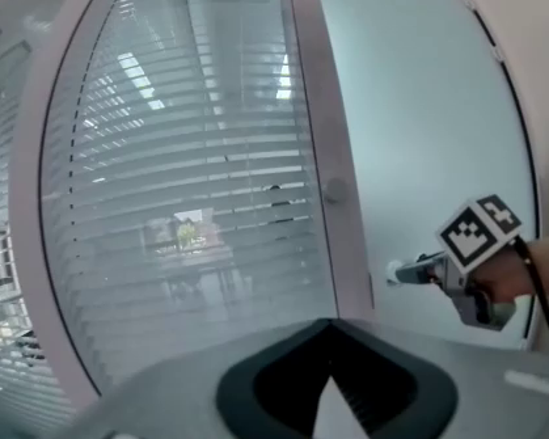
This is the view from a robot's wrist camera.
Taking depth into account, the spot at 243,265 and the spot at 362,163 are 219 mm apart.
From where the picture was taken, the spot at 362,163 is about 267 mm away.
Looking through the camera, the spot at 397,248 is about 273 mm away.
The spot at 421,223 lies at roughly 276 mm from the camera.
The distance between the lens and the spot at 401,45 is 276 mm.
